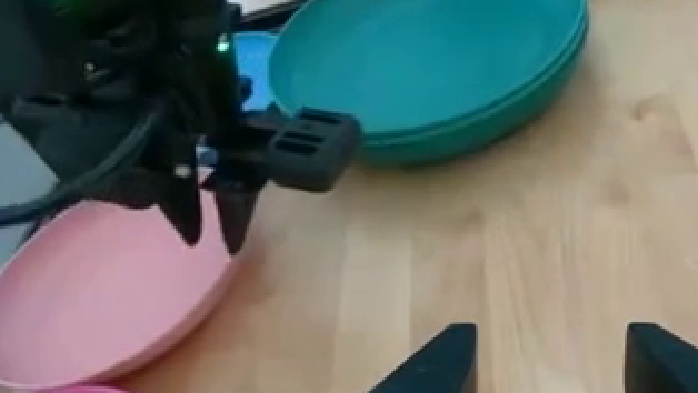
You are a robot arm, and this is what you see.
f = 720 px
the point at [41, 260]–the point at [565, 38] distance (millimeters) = 421
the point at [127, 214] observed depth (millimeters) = 604
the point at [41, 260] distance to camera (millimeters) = 580
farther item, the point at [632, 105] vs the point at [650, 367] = point at [632, 105]
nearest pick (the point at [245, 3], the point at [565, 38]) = point at [565, 38]
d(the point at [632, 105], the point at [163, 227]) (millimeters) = 364
